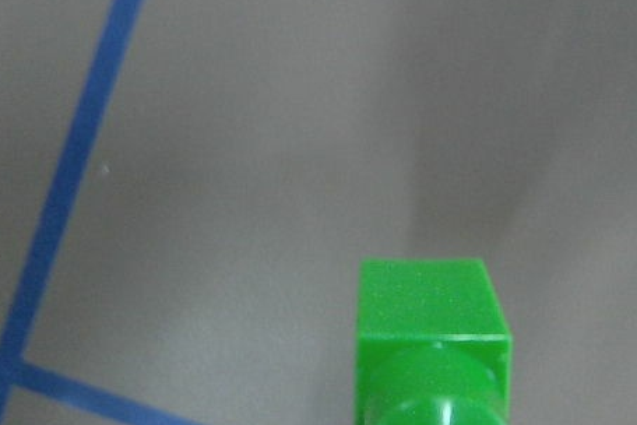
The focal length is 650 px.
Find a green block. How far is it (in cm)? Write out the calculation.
Location: (433, 333)
Opposite edges: (356, 361), (510, 361)
Size in the image = 510 - 356 = 154 px
Actual size ≈ 3.2 cm
Depth = focal length · actual size / size in the image = 650 · 3.2 / 154 = 13.5 cm
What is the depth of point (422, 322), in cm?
14.0
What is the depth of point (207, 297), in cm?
24.5
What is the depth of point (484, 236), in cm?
24.7
